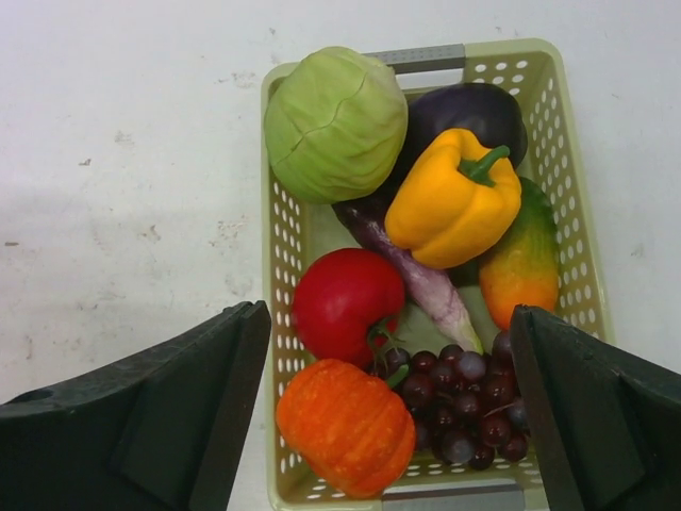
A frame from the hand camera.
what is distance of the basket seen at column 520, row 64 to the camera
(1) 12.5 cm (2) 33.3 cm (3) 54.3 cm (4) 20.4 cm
(2) 33.3 cm
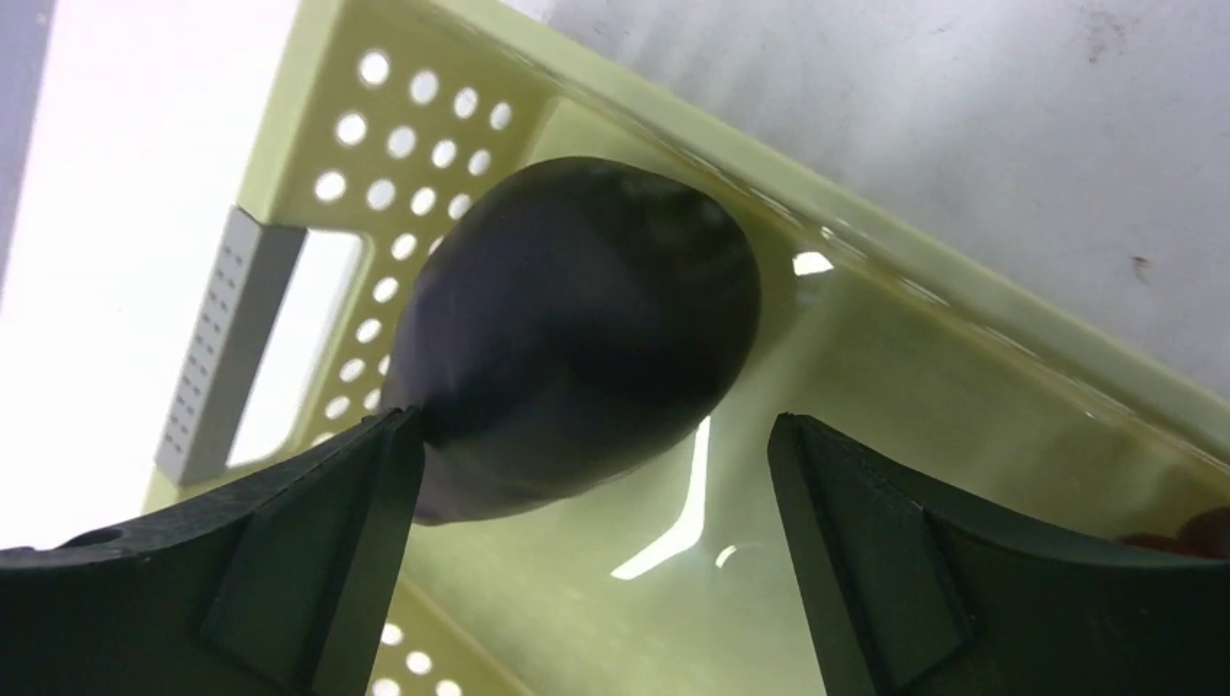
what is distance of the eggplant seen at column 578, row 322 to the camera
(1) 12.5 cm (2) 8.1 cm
(1) 12.5 cm
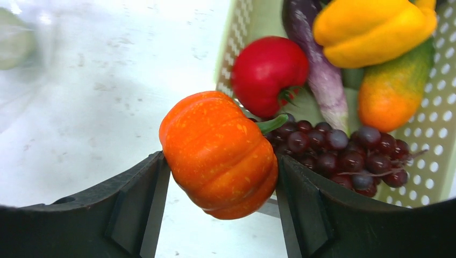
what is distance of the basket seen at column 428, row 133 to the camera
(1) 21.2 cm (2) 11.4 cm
(1) 21.2 cm
